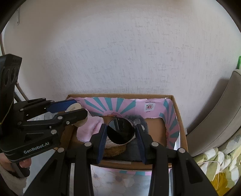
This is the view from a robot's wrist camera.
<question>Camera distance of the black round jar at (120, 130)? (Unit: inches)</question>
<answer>Its depth is about 4.7in.</answer>
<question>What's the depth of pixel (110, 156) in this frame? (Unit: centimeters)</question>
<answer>The depth is 17.9cm.</answer>
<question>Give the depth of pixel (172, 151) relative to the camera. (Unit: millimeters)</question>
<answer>I'd say 65mm.</answer>
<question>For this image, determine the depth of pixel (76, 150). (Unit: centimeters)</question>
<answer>Somewhere near 6.9cm.</answer>
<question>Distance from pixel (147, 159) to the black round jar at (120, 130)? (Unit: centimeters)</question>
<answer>Roughly 6.2cm in a straight line.</answer>
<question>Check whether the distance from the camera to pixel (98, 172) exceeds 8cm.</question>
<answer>yep</answer>
